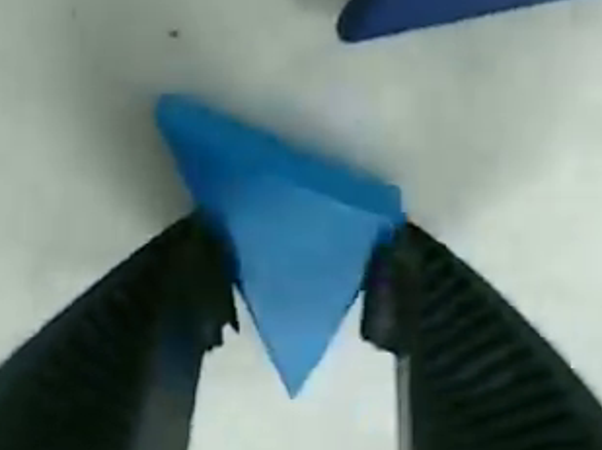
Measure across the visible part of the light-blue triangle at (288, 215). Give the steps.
True size ≈ 2.1 cm
Edges: (229, 245), (372, 174)
Size in pixels = √((372 − 229)² + (245 − 174)²) = 160 px
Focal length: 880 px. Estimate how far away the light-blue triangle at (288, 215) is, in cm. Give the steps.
Depth = focal length × true size / size in pixels = 880 × 2.1 / 160 = 11.6 cm
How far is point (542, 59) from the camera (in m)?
0.109
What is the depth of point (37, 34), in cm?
10.8
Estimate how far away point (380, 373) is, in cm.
13.0
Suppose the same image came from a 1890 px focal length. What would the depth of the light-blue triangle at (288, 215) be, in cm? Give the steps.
Depth = focal length × true size / size in pixels = 1890 × 2.1 / 160 = 24.8 cm
